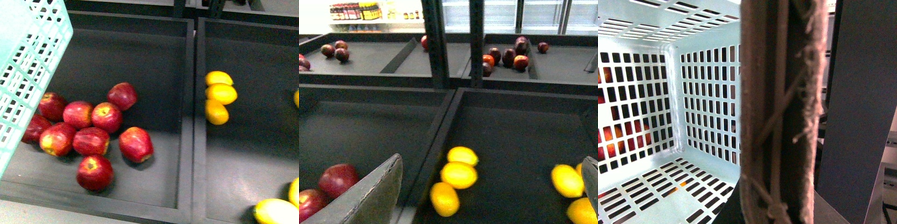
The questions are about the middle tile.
Prompt: In the direction the fingers point, how far is the lemons at (457, 174) ahead of the jaws in centimeters? A rough figure will do.
Response: Roughly 30 cm

Prompt: left or right of the gripper, the lemons at (457, 174)?
Response: Left

